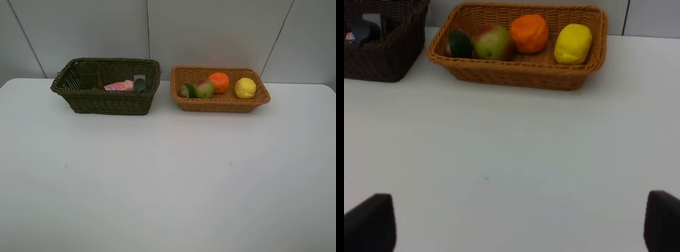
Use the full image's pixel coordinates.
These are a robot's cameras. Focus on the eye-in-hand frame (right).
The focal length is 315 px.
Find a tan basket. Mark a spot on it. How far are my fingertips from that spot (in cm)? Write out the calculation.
Where the fingertips would meet: pixel (523, 209), depth ≈ 12.0 cm
Tan basket: pixel (517, 73), depth ≈ 52.0 cm
Forward = object depth − fingertip depth = 52.0 − 12.0 = 40.0 cm
Right of the fingertips ≈ 0.7 cm
Down from the fingertips ≈ -12.0 cm
Total distance = √(forward² + right² + down²) = √(40.0² + 0.7² + (-12.0)²) = 41.8 cm
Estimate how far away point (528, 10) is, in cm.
61.7
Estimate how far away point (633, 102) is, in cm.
51.7
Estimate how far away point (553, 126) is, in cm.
49.8
